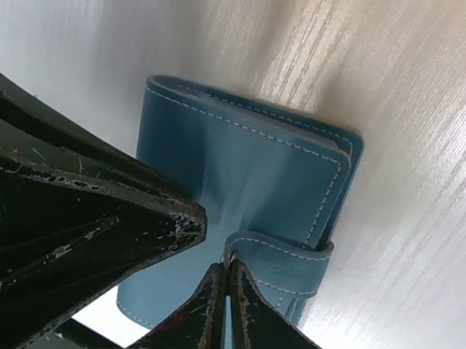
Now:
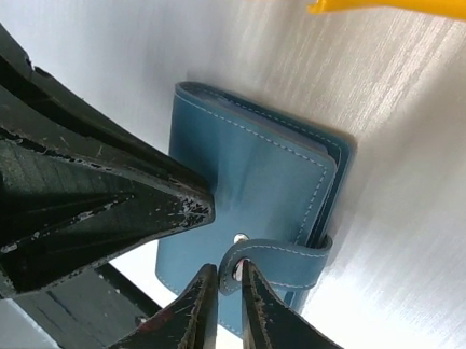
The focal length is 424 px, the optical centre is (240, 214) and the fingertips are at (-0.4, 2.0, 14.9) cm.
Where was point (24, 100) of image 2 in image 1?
out of view
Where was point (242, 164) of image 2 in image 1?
[238, 167]
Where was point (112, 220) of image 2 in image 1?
[92, 252]
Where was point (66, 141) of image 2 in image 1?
[40, 154]
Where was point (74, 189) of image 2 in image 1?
[43, 217]
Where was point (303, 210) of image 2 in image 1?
[313, 212]
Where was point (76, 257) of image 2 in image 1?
[43, 308]
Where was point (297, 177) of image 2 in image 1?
[306, 176]
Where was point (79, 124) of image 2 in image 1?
[45, 129]
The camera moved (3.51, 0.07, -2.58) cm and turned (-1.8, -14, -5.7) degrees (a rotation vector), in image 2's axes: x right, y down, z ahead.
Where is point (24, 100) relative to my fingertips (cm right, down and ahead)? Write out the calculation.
Same point in image 1: out of view, so can't triangulate
Depth by eye ≈ 13.7 cm
Right of the camera = (x − centre x) × depth ÷ focal length = (24 − 240) × 13.7 ÷ 424 = -7.0 cm
Down from the camera = (y − centre y) × depth ÷ focal length = (100 − 214) × 13.7 ÷ 424 = -3.7 cm
From the fingertips = (right, down, depth) − fingertips = (-7.0, -3.7, 13.7) − (-0.4, 2.0, 14.9) = (-6.6, -5.7, -1.2) cm
Between the fingers? no
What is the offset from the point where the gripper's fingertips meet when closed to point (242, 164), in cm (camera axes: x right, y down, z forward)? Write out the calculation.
Same point in image 1: (238, 167)
Lens distortion: small
With the camera's turn undone = (238, 167) rotated by (1.8, 14, 5.7) degrees = (349, 157)
Disparity in x = 349 − 242 = 107 px
Pixels from centre = 349 − 240 = 109 px
Depth = (focal length × move right − pixels from centre × move ahead) ÷ disparity = (424 × 3.51 − 109 × (-2.58)) ÷ 107 = (1488.24 − (-281.22)) ÷ 107 = 1769.46 ÷ 107 = 16.5 cm
Right of the camera = (x − centre x) × depth ÷ focal length = (242 − 240) × 16.5 ÷ 424 = 0.1 cm
Down from the camera = (y − centre y) × depth ÷ focal length = (164 − 214) × 16.5 ÷ 424 = -1.9 cm
From the fingertips = (right, down, depth) − fingertips = (0.1, -1.9, 16.5) − (-0.4, 2.0, 14.9) = (0.5, -3.9, 1.6) cm
Between the fingers? no
